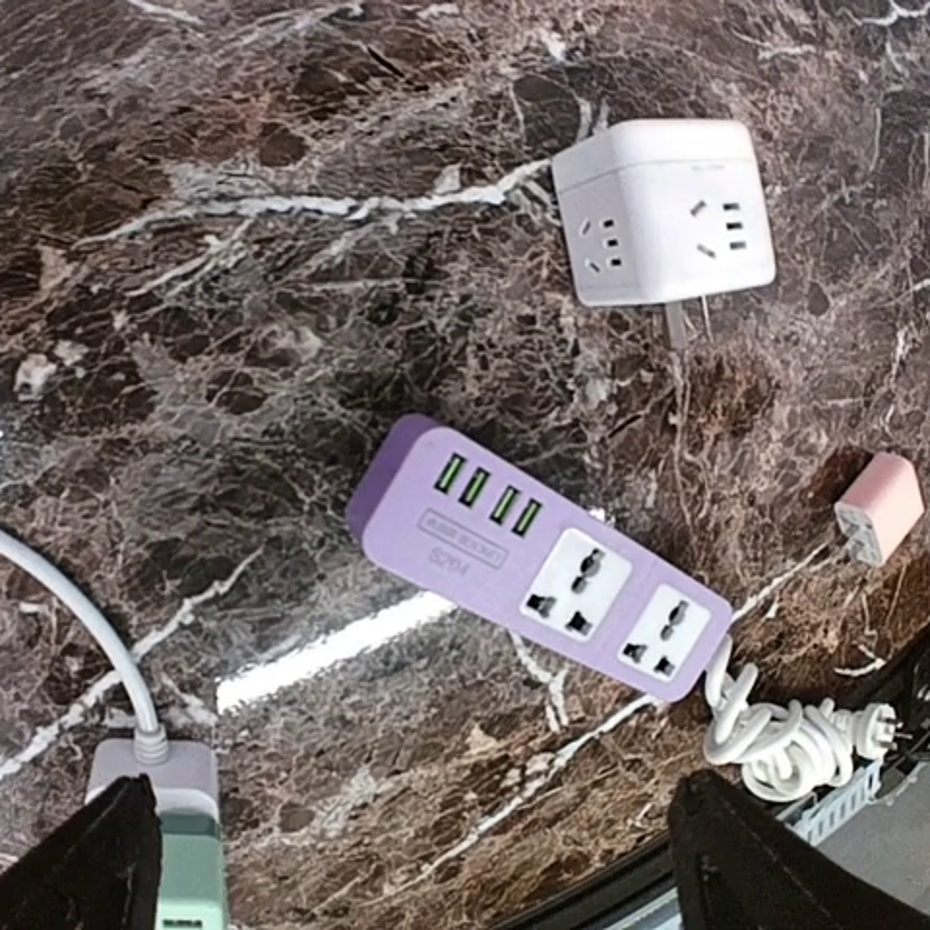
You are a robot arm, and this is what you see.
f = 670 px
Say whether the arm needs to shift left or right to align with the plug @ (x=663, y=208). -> Right.
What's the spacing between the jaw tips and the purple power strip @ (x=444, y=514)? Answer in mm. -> 122 millimetres.
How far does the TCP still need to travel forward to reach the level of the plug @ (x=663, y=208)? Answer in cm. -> 13.3 centimetres.
